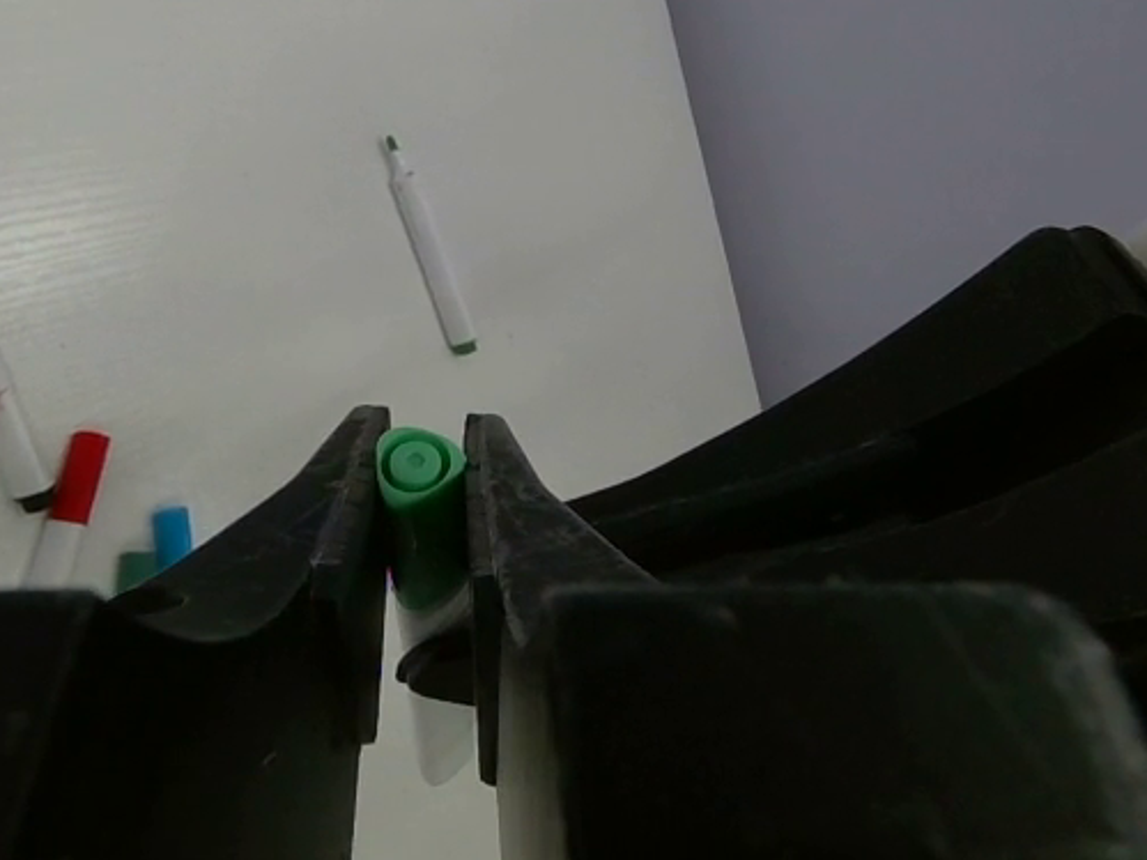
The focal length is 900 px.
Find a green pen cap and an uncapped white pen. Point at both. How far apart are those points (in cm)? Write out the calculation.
Green pen cap: pixel (417, 495), depth: about 11.5 cm
Uncapped white pen: pixel (428, 247), depth: about 43.4 cm
Difference across the image: about 6.1 cm
Depth difference = 43.4 - 11.5 = 31.9 cm
Total distance = sqrt(difference across the image^2 + depth difference^2) = sqrt(6.1^2 + 31.9^2) = 32.5 cm
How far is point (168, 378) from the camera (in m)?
0.328
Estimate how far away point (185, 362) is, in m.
0.334
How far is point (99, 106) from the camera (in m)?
0.320
